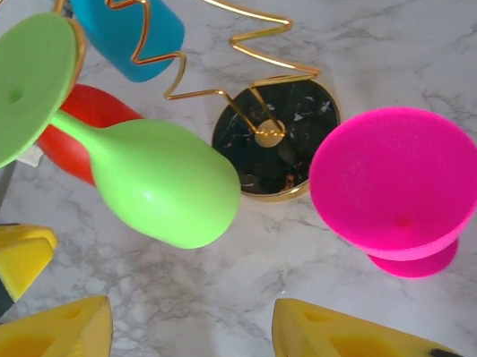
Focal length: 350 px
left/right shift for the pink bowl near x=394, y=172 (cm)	11 to the right
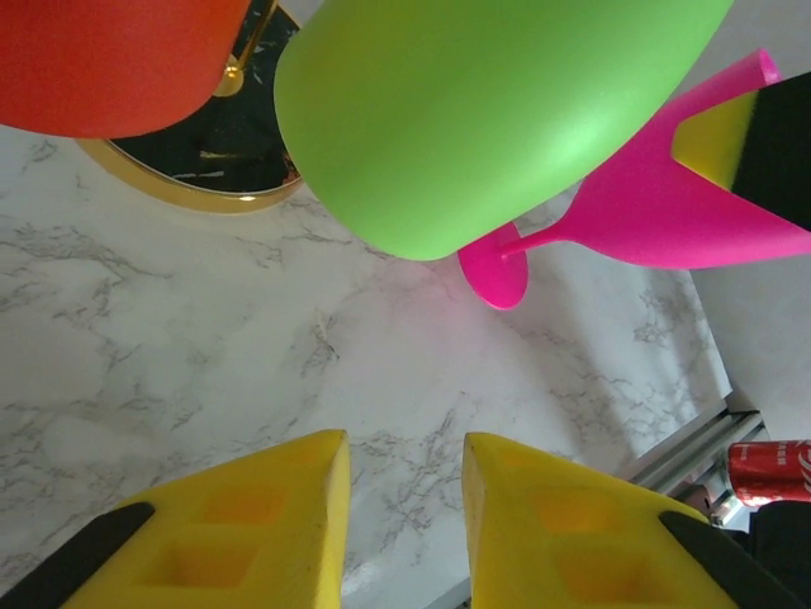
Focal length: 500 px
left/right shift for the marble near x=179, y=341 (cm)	11 to the left
